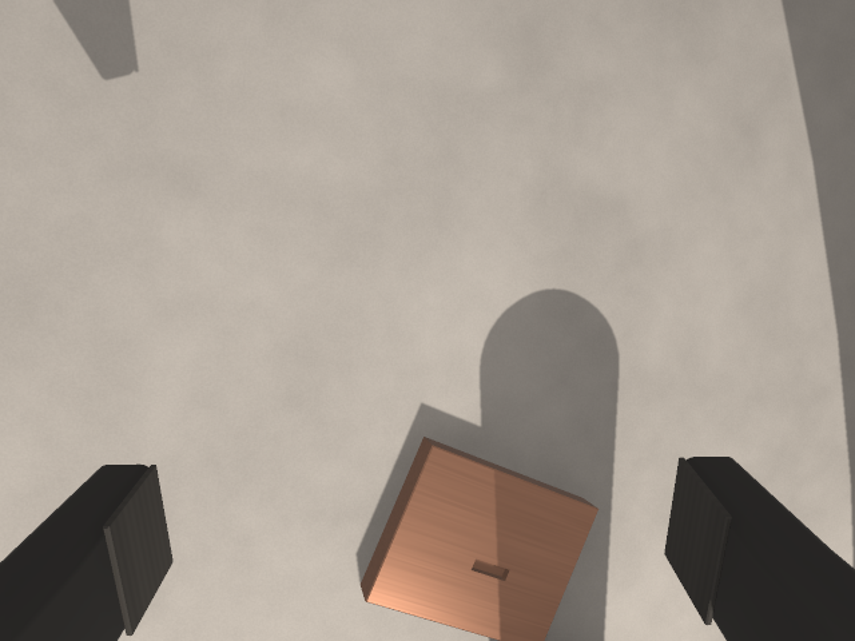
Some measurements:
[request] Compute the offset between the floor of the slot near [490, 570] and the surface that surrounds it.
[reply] ~4 millimetres
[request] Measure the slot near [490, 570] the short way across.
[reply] ~5 millimetres
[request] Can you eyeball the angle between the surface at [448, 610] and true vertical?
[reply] ~90 degrees
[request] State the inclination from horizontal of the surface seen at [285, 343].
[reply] ~0 degrees
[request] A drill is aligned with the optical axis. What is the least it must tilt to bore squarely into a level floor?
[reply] ~16 degrees
